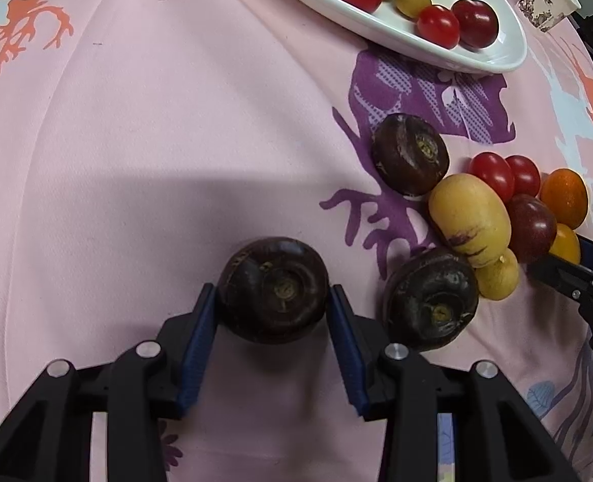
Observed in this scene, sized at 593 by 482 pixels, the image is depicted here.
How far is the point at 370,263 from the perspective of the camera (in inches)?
5.54

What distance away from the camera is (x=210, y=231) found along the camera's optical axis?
0.127 meters

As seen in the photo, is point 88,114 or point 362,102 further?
point 362,102

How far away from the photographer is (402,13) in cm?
17.6

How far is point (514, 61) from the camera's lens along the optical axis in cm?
15.6

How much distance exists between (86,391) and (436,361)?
148 millimetres

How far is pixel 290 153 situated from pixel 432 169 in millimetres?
68

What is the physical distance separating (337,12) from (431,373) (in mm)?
171

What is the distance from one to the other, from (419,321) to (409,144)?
77mm

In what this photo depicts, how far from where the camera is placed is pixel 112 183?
4.69 inches

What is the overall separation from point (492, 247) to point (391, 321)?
55mm

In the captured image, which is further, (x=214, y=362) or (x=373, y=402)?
(x=214, y=362)

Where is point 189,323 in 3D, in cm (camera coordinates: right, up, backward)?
(-3.3, -2.6, -9.1)

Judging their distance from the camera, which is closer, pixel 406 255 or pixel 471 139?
pixel 406 255

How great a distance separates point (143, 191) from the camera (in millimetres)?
122

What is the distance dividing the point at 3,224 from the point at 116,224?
0.217 feet

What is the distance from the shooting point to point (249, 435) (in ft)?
0.376

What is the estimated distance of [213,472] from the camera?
0.107m

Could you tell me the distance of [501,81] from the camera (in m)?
0.195

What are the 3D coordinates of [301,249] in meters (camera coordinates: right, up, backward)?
(0.002, -0.003, -0.115)

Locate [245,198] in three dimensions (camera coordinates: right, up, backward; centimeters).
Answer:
(-2.2, 1.8, -13.3)

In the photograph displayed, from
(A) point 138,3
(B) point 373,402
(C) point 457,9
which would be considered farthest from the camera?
(C) point 457,9

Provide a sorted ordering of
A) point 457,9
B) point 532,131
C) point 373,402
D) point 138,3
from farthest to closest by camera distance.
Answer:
point 532,131
point 457,9
point 138,3
point 373,402
